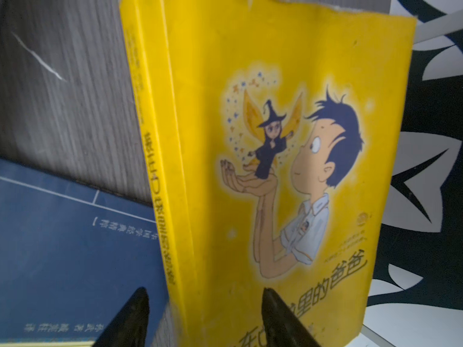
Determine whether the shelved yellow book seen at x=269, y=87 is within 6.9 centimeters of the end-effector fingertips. Nope
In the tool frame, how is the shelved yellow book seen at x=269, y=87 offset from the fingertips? 2.6 centimeters right, then 8.3 centimeters up, then 3.6 centimeters forward
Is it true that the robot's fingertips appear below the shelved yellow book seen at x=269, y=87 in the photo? Yep
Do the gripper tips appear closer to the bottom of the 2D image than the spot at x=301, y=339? Nope
